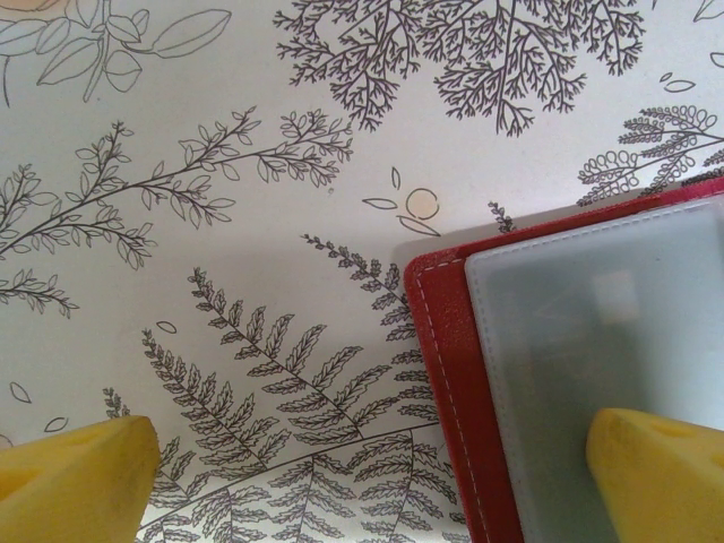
pixel (373, 371) z distance from camera:
10.4 cm
Distance (pixel (373, 371), pixel (204, 27)):
9.1 cm
distance pixel (272, 353) to pixel (571, 238):
7.3 cm
